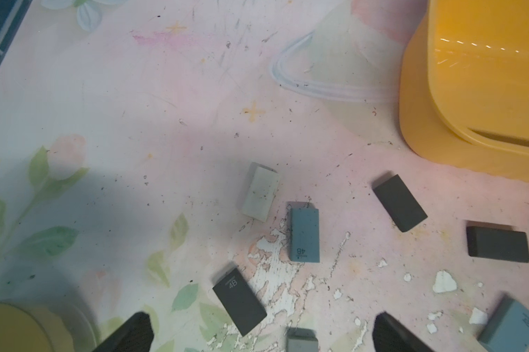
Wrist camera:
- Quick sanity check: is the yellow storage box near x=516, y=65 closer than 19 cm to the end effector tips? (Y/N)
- N
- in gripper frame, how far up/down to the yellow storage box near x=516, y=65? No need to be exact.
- up 7 cm
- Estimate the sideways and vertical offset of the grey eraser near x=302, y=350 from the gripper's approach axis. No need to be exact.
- right 3 cm, down 11 cm
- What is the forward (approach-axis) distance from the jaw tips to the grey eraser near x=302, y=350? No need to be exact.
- 4 cm
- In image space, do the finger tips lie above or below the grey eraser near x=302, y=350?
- above
